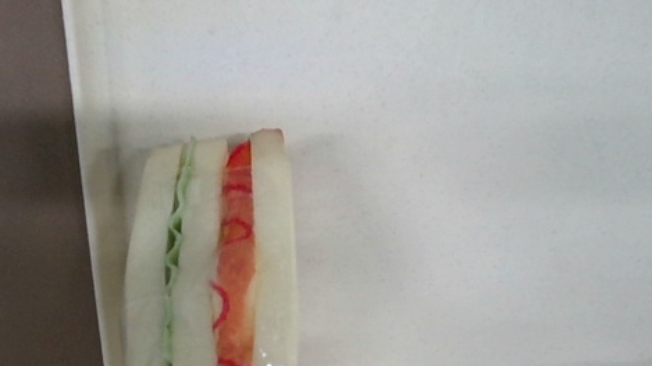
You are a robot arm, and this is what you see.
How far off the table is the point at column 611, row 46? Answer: 0 cm.
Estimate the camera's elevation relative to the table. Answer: 21 cm.
